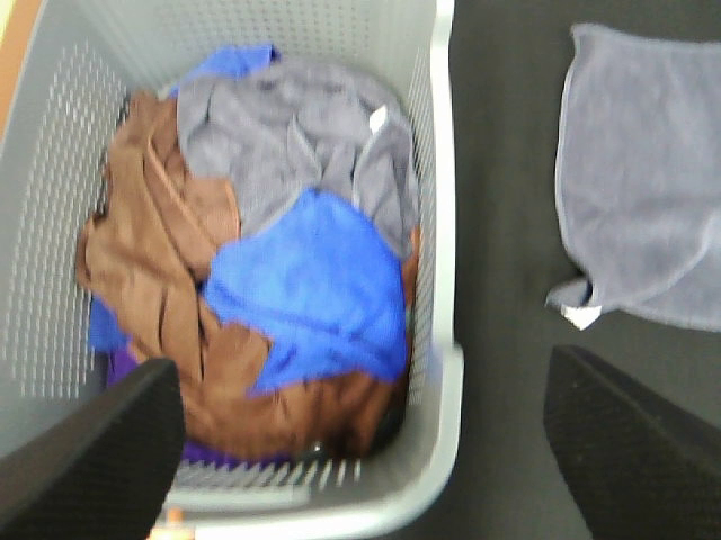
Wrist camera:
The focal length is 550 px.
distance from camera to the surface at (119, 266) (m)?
Close to 0.391 metres.
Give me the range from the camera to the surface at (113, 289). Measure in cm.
Around 39.3 centimetres.
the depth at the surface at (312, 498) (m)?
Somewhere near 0.294 metres.
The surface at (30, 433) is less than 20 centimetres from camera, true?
No
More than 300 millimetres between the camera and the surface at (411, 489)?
No
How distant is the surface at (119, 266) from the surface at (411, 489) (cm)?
Roughly 25.6 centimetres in a straight line.
